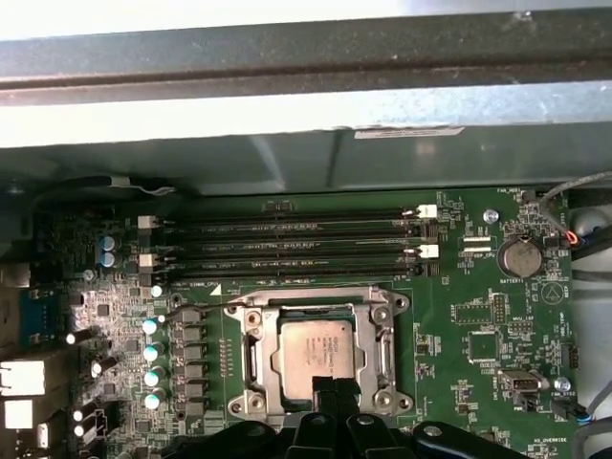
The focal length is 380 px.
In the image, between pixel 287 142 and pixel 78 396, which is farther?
pixel 78 396

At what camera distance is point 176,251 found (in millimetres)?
212

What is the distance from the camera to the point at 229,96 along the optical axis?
0.211ft

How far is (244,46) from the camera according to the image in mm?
63

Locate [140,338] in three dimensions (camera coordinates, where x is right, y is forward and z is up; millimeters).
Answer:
(-94, 214, -59)

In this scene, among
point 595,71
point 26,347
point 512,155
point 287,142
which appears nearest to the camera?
point 595,71

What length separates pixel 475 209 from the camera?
21.0 centimetres

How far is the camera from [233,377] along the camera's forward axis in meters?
0.212

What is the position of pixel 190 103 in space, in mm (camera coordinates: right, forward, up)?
(-20, 64, 22)

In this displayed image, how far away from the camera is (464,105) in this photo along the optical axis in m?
0.064

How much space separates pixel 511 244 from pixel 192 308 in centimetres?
17.7

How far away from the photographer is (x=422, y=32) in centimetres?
6.2

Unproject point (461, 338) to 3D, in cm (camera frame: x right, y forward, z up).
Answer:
(8.6, 20.9, -5.8)

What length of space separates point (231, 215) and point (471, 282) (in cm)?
13.9

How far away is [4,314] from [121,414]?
82 millimetres

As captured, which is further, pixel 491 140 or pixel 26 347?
pixel 26 347

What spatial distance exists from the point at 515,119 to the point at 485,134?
51mm

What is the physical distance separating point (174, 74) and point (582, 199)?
9.76 inches

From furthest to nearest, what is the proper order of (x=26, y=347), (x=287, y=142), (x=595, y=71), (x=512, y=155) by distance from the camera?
(x=26, y=347)
(x=512, y=155)
(x=287, y=142)
(x=595, y=71)

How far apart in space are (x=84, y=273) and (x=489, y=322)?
22.9 centimetres

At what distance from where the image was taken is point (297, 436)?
0.323ft

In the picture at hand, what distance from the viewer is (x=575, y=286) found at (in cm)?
22.2

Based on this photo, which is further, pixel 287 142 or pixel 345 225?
pixel 345 225
